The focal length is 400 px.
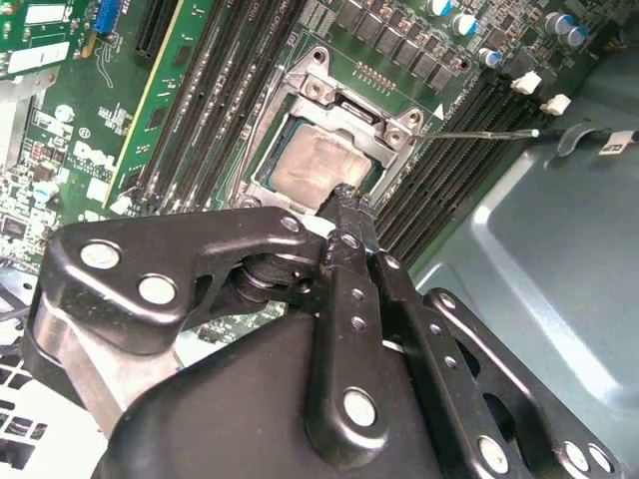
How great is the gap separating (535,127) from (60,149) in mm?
242

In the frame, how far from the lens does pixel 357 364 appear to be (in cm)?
7.1

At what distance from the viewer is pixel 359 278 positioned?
3.91 inches

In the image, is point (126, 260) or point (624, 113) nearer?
point (126, 260)

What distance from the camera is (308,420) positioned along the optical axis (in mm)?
62

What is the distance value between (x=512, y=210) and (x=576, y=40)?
0.269ft

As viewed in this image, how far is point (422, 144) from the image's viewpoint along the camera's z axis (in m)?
0.21

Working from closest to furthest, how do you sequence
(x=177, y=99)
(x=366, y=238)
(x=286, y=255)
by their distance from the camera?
(x=286, y=255) → (x=366, y=238) → (x=177, y=99)

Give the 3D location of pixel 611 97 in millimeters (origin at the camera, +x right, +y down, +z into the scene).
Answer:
(133, -64, 177)

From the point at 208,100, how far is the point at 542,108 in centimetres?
15.9

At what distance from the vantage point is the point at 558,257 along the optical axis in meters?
0.17

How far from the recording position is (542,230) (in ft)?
0.61

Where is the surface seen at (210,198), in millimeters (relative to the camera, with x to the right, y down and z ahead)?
(-58, -22, 215)

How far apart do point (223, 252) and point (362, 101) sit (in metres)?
0.13

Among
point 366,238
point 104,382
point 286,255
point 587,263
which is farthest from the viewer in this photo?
point 587,263

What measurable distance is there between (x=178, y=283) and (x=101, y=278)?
0.50 inches

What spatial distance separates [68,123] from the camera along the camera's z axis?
191 millimetres

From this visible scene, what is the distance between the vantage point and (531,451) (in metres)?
0.08

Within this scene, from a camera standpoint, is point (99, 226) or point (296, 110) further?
point (296, 110)

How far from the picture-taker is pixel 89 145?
0.20 meters

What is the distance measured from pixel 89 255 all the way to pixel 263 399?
3.8cm

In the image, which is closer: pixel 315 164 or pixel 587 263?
pixel 587 263

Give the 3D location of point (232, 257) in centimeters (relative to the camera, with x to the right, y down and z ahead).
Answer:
(-2.0, 0.5, 9.4)
